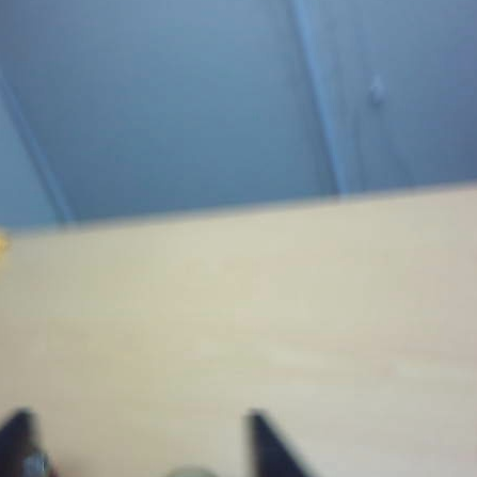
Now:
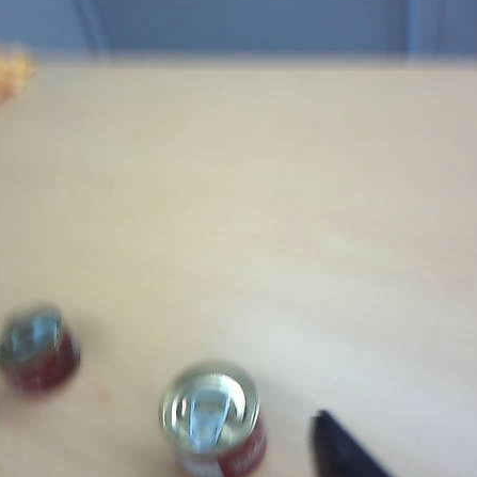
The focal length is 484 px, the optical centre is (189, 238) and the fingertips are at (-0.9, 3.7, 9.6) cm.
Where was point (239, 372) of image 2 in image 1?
[204, 472]
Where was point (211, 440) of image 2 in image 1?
out of view
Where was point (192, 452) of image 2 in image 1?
out of view
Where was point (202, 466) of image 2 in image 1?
out of view
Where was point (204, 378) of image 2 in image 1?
out of view
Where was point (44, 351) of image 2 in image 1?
out of view
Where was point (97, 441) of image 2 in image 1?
out of view
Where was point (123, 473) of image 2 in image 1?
out of view
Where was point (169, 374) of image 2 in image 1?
out of view
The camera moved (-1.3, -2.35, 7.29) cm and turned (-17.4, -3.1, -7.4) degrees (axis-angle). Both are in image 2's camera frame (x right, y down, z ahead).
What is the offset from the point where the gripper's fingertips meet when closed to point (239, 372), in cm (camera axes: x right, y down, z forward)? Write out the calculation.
Same point in image 1: (204, 472)
Lens distortion: small
With the camera's turn undone = (204, 472) rotated by (17.4, 3.1, 7.4) degrees = (209, 312)
Disparity in y = 312 - 372 = -60 px
Pixels from centre = 312 - 238 = 74 px
Depth = (focal length × move down - pixels from centre × move ahead) / disparity = (484 × (-2.35) - 74 × 7.29) / (-60) = (-1137.4 - 539.46) / (-60) = -1676.86 / (-60) = 27.9 cm
Right of the camera = (x - centre x) × depth / focal length = (239 - 189) × 27.9 / 484 = 2.9 cm
Down from the camera = (y - centre y) × depth / focal length = (372 - 238) × 27.9 / 484 = 7.7 cm
From the fingertips = (right, down, depth) - fingertips = (2.9, 7.7, 27.9) - (-0.9, 3.7, 9.6) = (3.8, 4.0, 18.3) cm
Would the fingertips close on that exact spot? no
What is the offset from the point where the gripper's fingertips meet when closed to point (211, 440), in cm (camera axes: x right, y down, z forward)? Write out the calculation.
Same point in image 1: out of view, so can't triangulate
Depth ≈ 25.2 cm
Right of the camera = (x - centre x) × depth / focal length = (211 - 189) × 25.2 / 484 = 1.1 cm
Down from the camera = (y - centre y) × depth / focal length = (440 - 238) × 25.2 / 484 = 10.5 cm
From the fingertips = (right, down, depth) - fingertips = (1.1, 10.5, 25.2) - (-0.9, 3.7, 9.6) = (2.0, 6.8, 15.6) cm
Would the fingertips close on that exact spot? no
